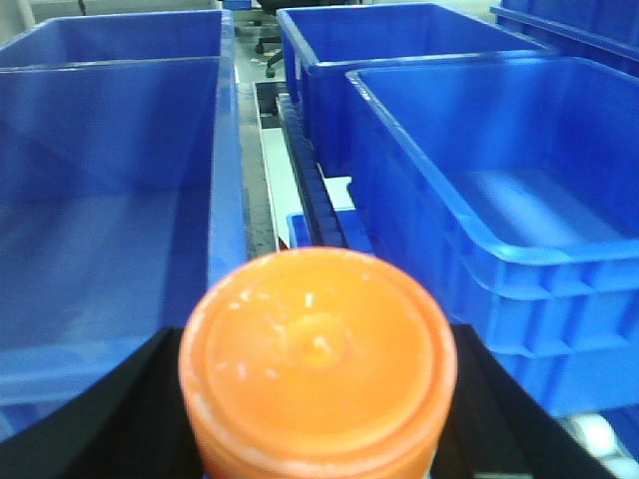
[INFO] camera range to the cylindrical capacitor @ (317, 359): 8.7 cm.
[INFO] Euclidean the cylindrical capacitor @ (317, 359)–pixel (563, 181): 68.9 cm.
[INFO] pixel (85, 69) depth estimate: 57.2 cm.
[INFO] depth excess of pixel (473, 29) over pixel (563, 181): 18.2 cm.
[INFO] pixel (490, 385) vs pixel (580, 348) closest: Pixel (490, 385).
[INFO] viewer distance to pixel (93, 247): 55.0 cm.
